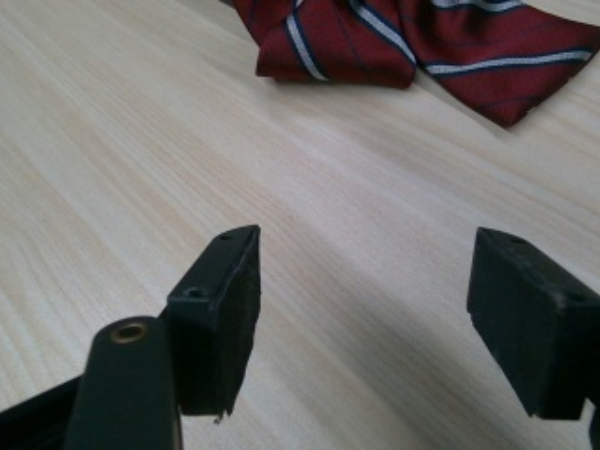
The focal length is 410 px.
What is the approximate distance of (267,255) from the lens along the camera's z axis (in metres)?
0.152

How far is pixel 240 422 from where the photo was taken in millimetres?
130

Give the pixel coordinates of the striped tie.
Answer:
(426,36)

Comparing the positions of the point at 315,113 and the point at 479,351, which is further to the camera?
the point at 315,113

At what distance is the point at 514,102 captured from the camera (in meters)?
0.149

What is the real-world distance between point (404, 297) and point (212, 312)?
0.276ft

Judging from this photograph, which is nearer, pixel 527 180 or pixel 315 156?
pixel 527 180

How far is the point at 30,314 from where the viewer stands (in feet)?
0.530

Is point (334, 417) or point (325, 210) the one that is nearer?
point (334, 417)

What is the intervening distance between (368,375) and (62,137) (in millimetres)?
175

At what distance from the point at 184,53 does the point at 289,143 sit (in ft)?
0.268

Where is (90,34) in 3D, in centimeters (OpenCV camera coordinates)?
(-11.2, -10.3, 22.6)

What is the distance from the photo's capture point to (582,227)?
13.1 cm

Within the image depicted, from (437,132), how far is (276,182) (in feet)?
0.219

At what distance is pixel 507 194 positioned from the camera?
14.1 cm

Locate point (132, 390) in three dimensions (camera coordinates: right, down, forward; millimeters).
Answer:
(-22, 22, 55)

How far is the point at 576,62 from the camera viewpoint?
0.150 metres

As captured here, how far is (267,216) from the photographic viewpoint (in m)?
0.158
